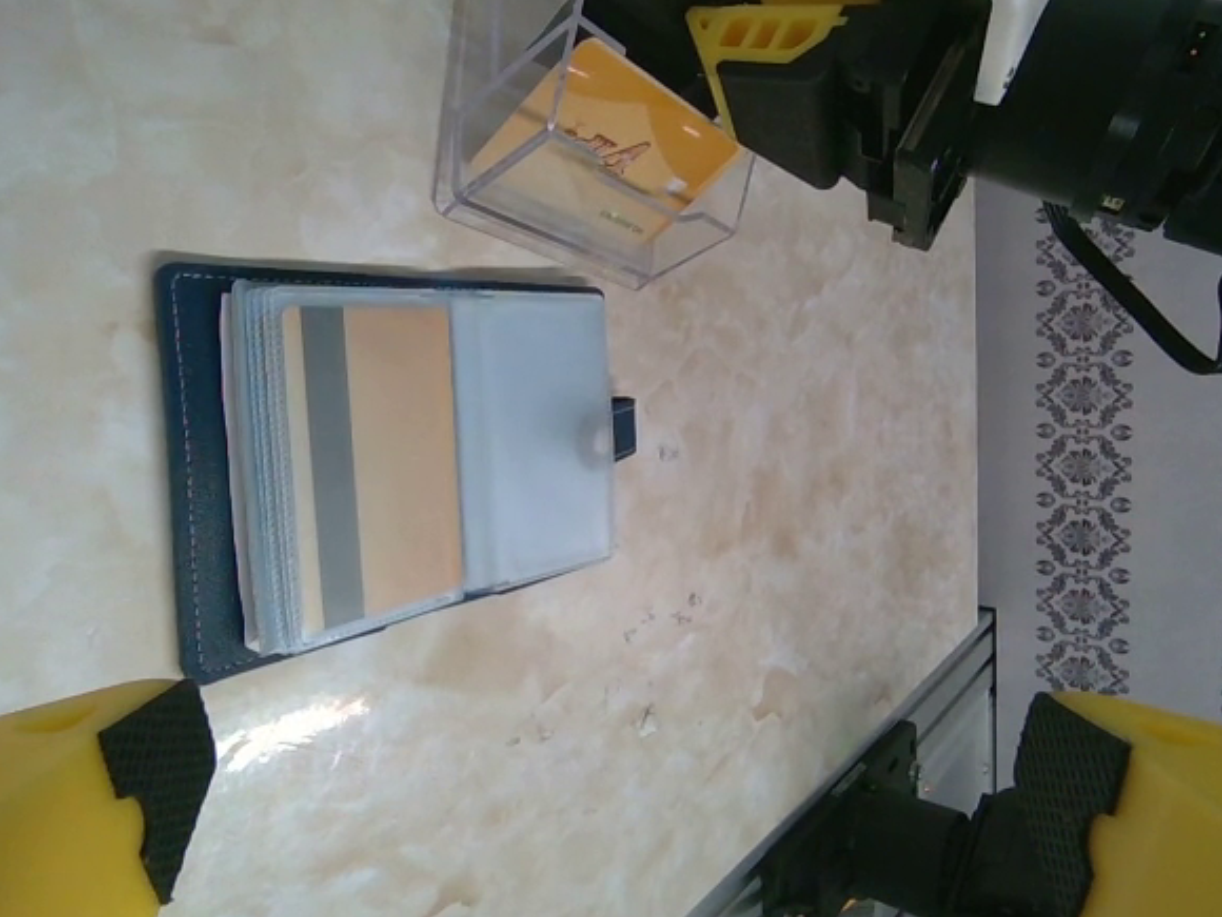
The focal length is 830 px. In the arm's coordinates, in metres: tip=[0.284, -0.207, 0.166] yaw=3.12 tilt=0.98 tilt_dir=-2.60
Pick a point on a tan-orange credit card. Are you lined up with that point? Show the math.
Tan-orange credit card: at (628, 131)
Where the gripper would land, going straight down: (95, 575)
Offset right in the picture ≈ 0.141 m
Offset up in the picture ≈ 0.131 m
Picture right, in the arm's axes = (cos(yaw), sin(yaw)) = (cos(3.12), sin(3.12)) = (-1.000, 0.022)
Picture up, in the arm's axes = (-sin(yaw), cos(yaw)) = (-0.022, -1.000)
Move = offset right * picture right + offset up * picture up = 0.141 * (-1.000, 0.022) + 0.131 * (-0.022, -1.000) = (-0.144, -0.128) m
New position = tip + move = (0.284, -0.207) + (-0.144, -0.128) = (0.140, -0.335) m
Length of the move = sqrt((-0.144)^2 + (-0.128)^2) = 0.193 m
Lined up (within 0.02 m)? 0.193 >= 0.02, so no
